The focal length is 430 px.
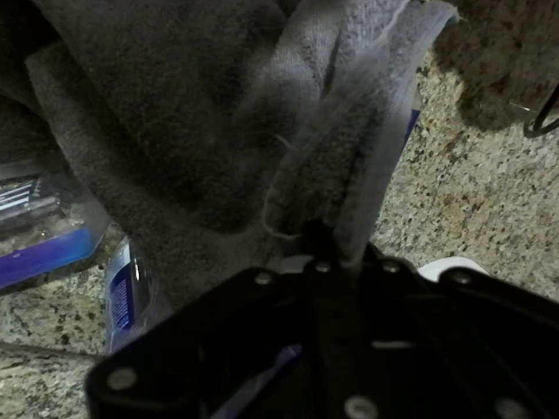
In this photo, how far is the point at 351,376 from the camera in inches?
3.04

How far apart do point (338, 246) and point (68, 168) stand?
10.66 inches

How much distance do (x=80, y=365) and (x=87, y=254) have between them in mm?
86

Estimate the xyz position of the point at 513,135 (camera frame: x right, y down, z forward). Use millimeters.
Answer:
(262, -83, 492)

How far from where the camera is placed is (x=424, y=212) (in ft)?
1.66

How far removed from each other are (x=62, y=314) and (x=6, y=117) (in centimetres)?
17.6

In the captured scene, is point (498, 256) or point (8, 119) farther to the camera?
point (498, 256)

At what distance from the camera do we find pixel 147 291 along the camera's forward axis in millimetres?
302

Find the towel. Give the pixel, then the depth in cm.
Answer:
(191,128), 19.4 cm

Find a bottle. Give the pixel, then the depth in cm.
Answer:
(124, 299), 31.8 cm

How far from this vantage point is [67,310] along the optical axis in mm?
378

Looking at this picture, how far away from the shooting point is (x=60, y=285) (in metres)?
0.39

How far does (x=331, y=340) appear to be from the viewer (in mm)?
90

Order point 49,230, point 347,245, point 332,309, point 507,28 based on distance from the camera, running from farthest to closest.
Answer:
point 507,28, point 49,230, point 347,245, point 332,309

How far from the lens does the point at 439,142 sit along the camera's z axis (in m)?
0.46

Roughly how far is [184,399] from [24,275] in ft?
1.00

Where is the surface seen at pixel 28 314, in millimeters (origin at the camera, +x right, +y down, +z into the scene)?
(-213, 89, 352)

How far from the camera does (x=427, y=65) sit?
0.41 metres

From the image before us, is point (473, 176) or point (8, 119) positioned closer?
point (8, 119)
